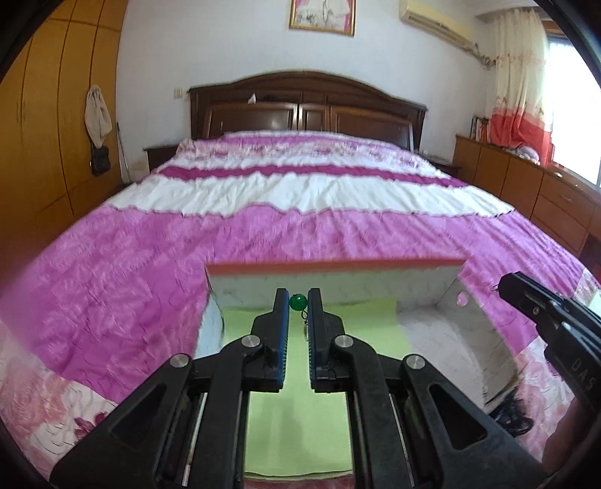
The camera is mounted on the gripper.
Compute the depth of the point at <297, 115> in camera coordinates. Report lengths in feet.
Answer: 5.3
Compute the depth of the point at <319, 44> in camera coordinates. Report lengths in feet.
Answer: 4.5
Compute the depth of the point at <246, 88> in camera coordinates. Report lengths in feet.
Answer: 5.0
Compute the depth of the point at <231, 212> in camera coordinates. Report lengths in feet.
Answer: 1.5
